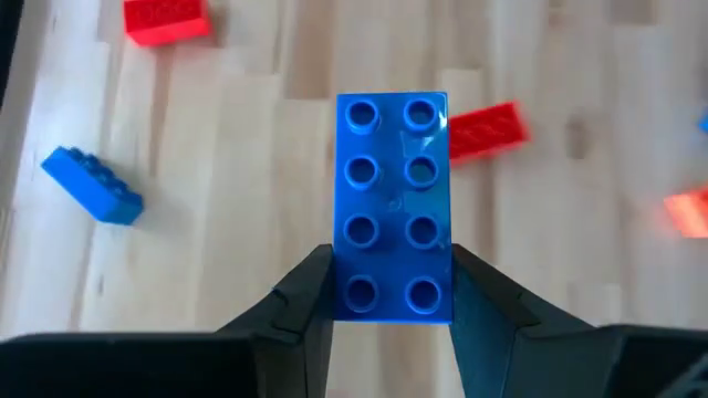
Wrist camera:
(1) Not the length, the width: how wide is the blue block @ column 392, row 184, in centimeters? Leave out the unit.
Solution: 3.1
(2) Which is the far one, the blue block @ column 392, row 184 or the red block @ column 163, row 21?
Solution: red block
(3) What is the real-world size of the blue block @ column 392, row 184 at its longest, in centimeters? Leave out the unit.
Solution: 6.2
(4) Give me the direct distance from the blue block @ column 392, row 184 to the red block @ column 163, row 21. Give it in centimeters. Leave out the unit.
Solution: 28.4
